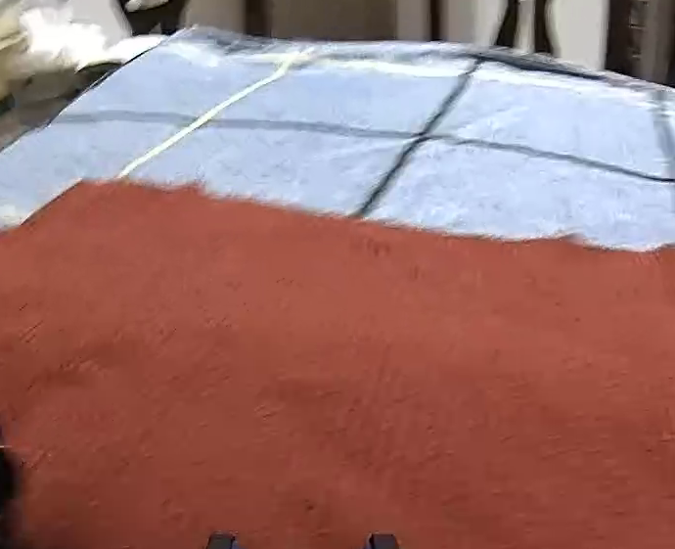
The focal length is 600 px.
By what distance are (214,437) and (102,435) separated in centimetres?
3.5

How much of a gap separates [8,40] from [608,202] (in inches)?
28.15

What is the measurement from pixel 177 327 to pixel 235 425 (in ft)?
0.175

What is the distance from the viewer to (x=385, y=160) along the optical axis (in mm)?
371

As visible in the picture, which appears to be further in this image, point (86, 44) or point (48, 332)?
point (86, 44)

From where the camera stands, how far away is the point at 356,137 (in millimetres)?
404

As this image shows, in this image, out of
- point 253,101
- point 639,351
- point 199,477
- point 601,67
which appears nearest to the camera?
point 199,477

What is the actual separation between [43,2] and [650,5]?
128.49 inches

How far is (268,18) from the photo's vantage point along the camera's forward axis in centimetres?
98.8

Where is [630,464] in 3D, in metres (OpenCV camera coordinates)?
(0.084, 0.049, 0.149)

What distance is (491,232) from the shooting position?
28.8cm

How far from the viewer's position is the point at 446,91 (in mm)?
485

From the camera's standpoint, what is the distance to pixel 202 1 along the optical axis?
3.412 ft

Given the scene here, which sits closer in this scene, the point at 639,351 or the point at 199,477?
the point at 199,477

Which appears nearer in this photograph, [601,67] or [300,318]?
[300,318]

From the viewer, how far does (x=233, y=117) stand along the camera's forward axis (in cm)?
45.3

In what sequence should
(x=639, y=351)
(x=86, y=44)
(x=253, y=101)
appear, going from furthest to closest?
(x=86, y=44), (x=253, y=101), (x=639, y=351)

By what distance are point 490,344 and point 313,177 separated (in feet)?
0.614

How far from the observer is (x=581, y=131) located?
416mm

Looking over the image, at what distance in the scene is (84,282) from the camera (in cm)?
23.8

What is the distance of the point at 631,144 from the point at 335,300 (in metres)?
0.298

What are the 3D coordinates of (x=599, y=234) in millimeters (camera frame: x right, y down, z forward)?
(132, -25, 287)

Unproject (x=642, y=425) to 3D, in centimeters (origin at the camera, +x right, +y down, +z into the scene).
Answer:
(9.2, 4.1, 16.0)
